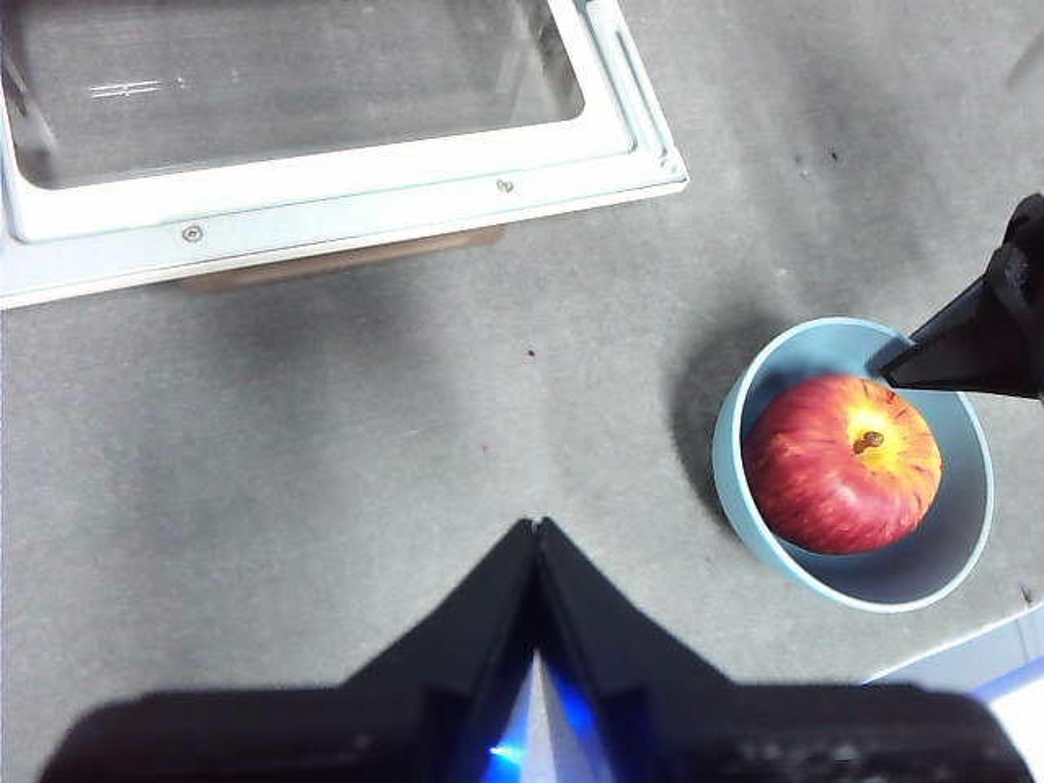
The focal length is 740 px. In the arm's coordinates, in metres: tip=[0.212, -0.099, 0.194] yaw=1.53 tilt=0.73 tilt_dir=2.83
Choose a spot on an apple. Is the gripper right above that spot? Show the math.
Apple: pixel (842, 460)
Where the gripper would land: (426, 622)
Gap right in the image ≈ 0.155 m
Gap up in the image ≈ 0.058 m
Image right, in the arm's axes = (cos(yaw), sin(yaw)) = (cos(1.53), sin(1.53)) = (0.041, 0.999)
Image up, in the arm's axes = (-sin(yaw), cos(yaw)) = (-0.999, 0.041)
Move = gap right × image right + gap up × image up = 0.155 × (0.041, 0.999) + 0.058 × (-0.999, 0.041) = (-0.052, 0.157) m
Target = tip + move = (0.212, -0.099) + (-0.052, 0.157) = (0.160, 0.058) m
Distance to move = √((-0.052)² + 0.157²) = 0.165 m
Lined up (within 0.02 m)? 0.165 ≥ 0.02, so no
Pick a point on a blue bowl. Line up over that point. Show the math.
Blue bowl: pixel (901, 578)
Where the gripper would land: (426, 622)
Gap right in the image ≈ 0.191 m
Gap up in the image ≈ 0.017 m
Image right, in the arm's axes = (cos(yaw), sin(yaw)) = (cos(1.53), sin(1.53)) = (0.041, 0.999)
Image up, in the arm's axes = (-sin(yaw), cos(yaw)) = (-0.999, 0.041)
Move = gap right × image right + gap up × image up = 0.191 × (0.041, 0.999) + 0.017 × (-0.999, 0.041) = (-0.009, 0.192) m
Target = tip + move = (0.212, -0.099) + (-0.009, 0.192) = (0.203, 0.093) m
Distance to move = √((-0.009)² + 0.192²) = 0.192 m
Already lined up (within 0.02 m)? 0.192 ≥ 0.02, so no
